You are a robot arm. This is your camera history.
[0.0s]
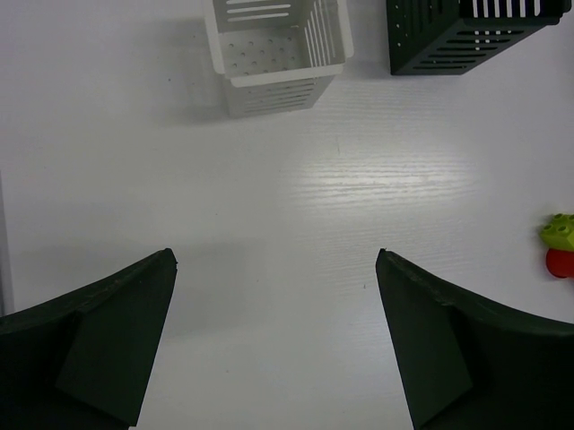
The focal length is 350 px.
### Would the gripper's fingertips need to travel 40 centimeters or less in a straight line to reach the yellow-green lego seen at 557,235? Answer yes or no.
Yes.

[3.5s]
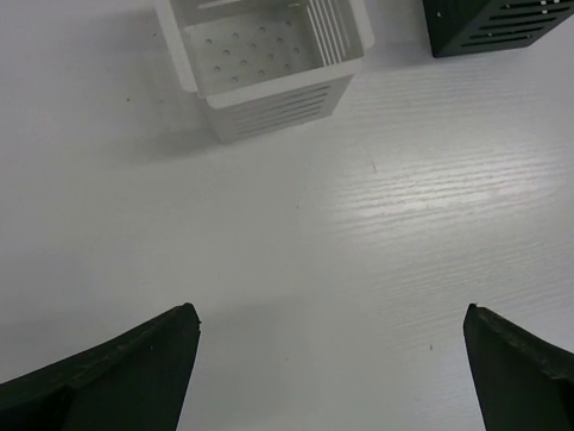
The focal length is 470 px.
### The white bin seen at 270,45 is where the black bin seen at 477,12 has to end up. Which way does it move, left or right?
Left.

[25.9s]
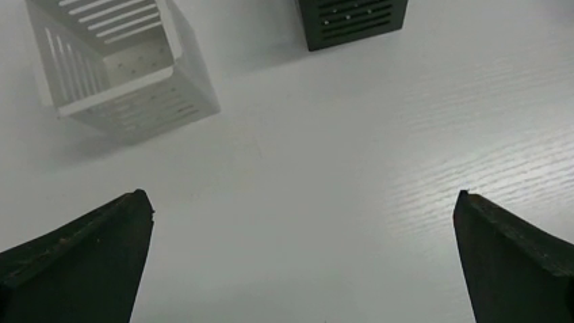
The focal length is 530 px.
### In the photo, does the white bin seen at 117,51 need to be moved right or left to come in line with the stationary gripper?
Right.

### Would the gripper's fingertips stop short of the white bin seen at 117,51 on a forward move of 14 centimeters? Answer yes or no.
Yes.

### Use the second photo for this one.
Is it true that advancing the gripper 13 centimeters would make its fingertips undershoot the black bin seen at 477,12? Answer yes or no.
Yes.

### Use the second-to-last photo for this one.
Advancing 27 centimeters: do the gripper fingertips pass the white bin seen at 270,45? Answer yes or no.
Yes.

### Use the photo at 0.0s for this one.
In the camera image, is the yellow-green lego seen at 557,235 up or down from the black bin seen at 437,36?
Down.

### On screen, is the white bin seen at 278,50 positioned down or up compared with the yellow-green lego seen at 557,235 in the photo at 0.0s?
Up.

